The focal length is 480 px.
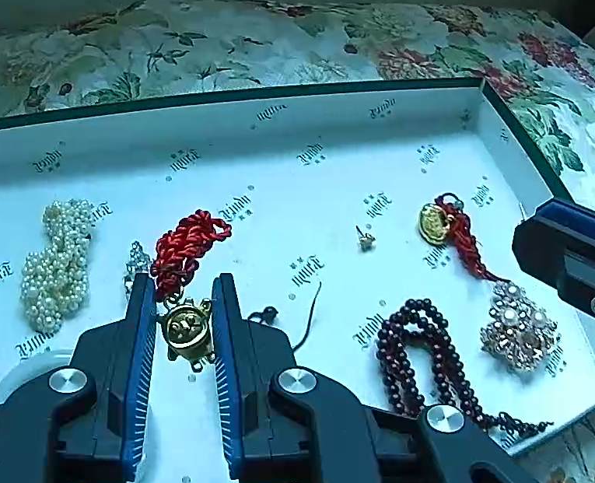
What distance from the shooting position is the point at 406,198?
266 mm

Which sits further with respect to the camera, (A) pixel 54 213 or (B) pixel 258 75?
(B) pixel 258 75

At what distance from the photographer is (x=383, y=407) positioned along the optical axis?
0.200 metres

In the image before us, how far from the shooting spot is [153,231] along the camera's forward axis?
226 millimetres

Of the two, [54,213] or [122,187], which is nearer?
[54,213]

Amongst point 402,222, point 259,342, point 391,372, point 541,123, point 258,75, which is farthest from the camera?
point 541,123

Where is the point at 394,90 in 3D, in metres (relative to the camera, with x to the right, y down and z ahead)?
(0.061, -0.088, 0.275)

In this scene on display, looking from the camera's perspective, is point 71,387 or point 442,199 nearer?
point 71,387

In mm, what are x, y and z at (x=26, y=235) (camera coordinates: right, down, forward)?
(-132, 0, 210)

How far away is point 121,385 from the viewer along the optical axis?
0.261 feet

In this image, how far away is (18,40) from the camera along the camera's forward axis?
0.320 metres

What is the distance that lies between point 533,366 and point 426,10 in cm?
37.1

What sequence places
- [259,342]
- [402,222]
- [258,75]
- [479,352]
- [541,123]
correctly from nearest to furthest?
[259,342]
[479,352]
[402,222]
[258,75]
[541,123]

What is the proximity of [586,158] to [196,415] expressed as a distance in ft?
1.086

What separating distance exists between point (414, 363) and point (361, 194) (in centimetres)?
9.7

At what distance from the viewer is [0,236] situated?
0.206 metres

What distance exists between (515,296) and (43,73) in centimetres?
33.4

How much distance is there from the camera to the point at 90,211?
0.225 metres

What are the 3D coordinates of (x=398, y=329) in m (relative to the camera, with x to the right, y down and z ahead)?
(0.045, 0.038, 0.204)

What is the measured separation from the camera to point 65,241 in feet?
0.651

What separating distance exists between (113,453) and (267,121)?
0.222m

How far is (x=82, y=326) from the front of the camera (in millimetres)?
193

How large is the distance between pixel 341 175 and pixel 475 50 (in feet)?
0.834
